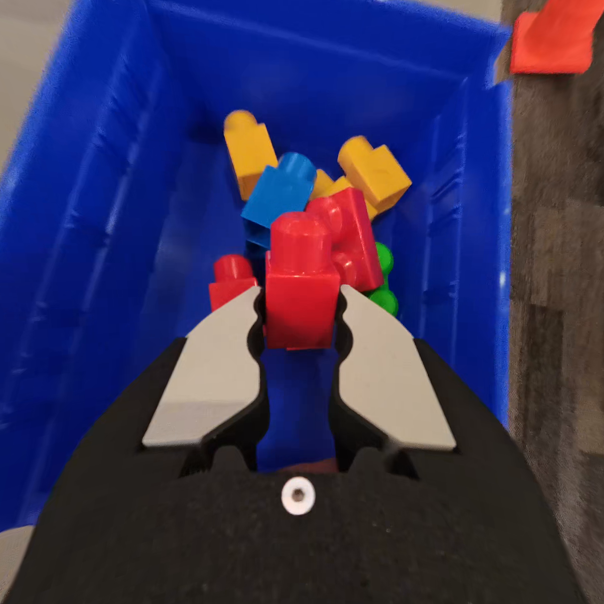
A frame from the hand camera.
Measured from the camera, the red block seen at (299, 293) is 116 millimetres away.
Comparing the point at (462, 364) with the point at (308, 178), the nearer to the camera is the point at (462, 364).
The point at (168, 427) and the point at (278, 170) differ in depth, and the closer of them is the point at (168, 427).
